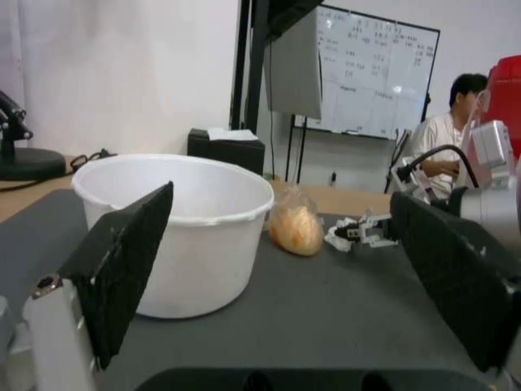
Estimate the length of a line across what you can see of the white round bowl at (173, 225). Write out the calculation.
Physical span ≈ 21.9 cm
Opposite edges: (173, 155), (173, 319)
Apparent span = 319 − 155 = 164 px
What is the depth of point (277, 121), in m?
2.98
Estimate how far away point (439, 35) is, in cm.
289.1
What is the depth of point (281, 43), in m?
1.80
